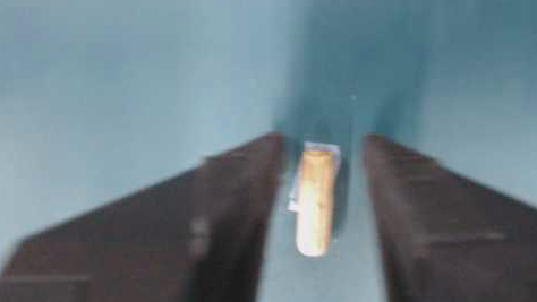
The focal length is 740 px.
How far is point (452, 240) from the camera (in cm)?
10.7
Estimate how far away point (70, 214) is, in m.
0.100
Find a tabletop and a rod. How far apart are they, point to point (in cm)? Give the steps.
Tabletop: at (112, 14), depth ≈ 17.6 cm
Rod: at (314, 196), depth ≈ 17.8 cm
Offset across the image ≈ 6.5 cm
Depth offset = 17.8 - 17.6 = 0.2 cm
Total distance = √(offset across the image² + depth offset²) = √(6.5² + 0.2²) = 6.5 cm
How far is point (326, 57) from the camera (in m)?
0.176
